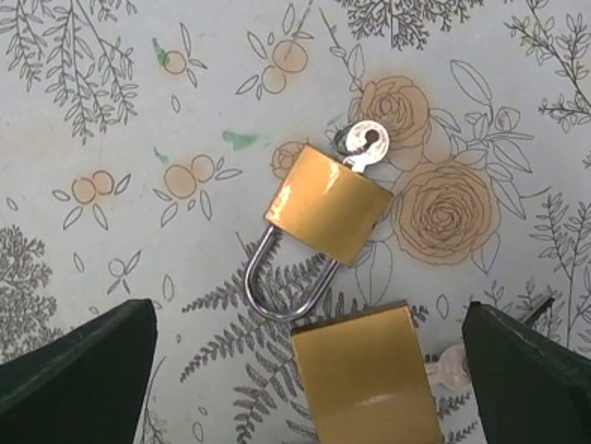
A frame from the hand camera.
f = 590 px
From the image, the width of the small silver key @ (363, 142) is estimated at 1.7 cm.
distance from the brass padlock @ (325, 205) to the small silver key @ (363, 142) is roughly 2.7 cm
